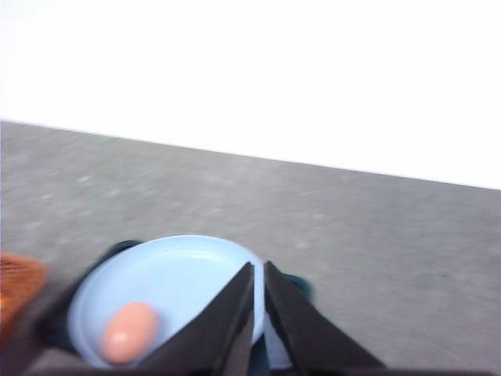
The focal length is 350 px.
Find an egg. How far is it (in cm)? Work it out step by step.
Location: (129, 333)
Opposite edges: (107, 322), (151, 344)
Apparent size = √((151 − 107)² + (344 − 322)²) = 49 px
Real size ≈ 4.5 cm
Depth = focal length × real size ÷ apparent size = 350 × 4.5 ÷ 49 = 32.1 cm
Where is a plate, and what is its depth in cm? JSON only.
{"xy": [173, 273], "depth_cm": 42.6}
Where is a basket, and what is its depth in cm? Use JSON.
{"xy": [23, 274], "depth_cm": 35.1}
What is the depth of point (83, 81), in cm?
77.7
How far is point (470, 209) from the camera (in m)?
0.616
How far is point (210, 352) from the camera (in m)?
0.070
